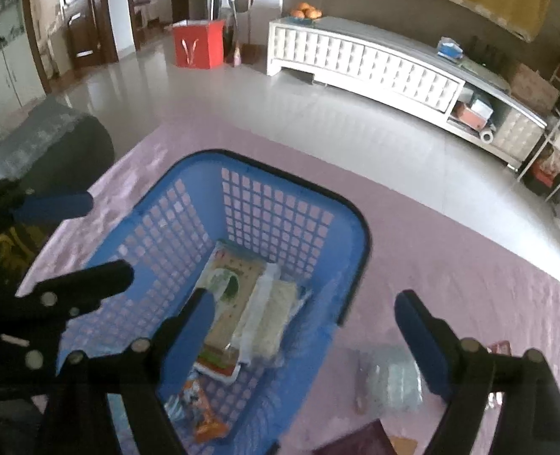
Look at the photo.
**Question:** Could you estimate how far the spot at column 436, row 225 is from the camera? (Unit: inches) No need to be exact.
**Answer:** approximately 13 in

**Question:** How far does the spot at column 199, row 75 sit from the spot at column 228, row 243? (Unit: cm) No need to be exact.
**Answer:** approximately 166 cm

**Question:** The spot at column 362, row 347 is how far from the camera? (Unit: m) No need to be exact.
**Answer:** approximately 0.25 m

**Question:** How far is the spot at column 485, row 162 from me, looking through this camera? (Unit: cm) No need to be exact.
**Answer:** approximately 110 cm

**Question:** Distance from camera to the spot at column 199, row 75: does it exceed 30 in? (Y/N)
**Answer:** Y

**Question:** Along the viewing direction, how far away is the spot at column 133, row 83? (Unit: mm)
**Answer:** approximately 1509 mm

